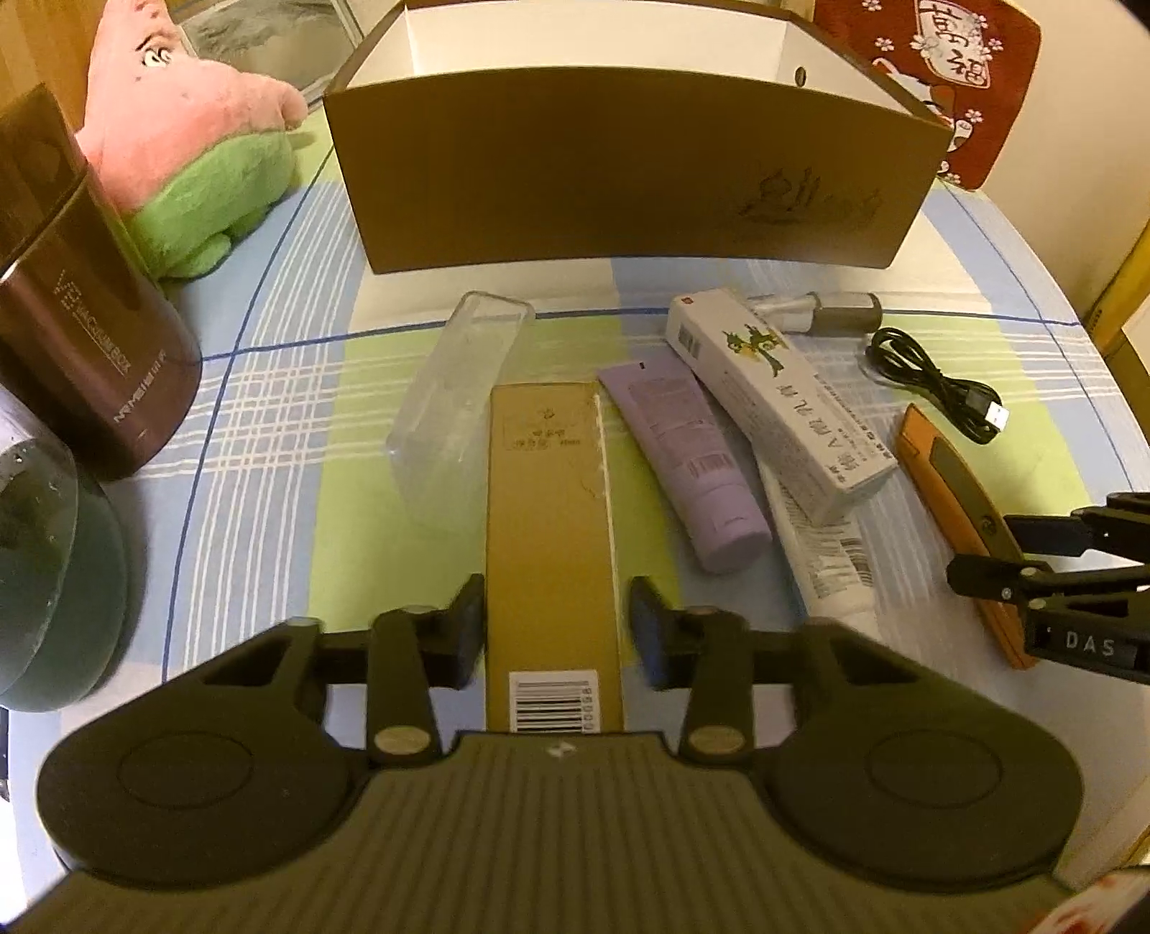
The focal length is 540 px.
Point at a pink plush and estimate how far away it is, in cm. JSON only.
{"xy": [189, 98], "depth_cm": 20.7}
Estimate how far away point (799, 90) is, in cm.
19.5
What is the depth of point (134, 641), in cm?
17.6
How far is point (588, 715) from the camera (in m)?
0.117
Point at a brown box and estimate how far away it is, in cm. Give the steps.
Pixel: (553, 614)
Opposite edges: (487, 557), (612, 557)
Size in the image = 612 − 487 = 125 px
Physical size ≈ 3.2 cm
Distance = focal length × physical size ÷ size in the image = 540 × 3.2 ÷ 125 = 13.8 cm
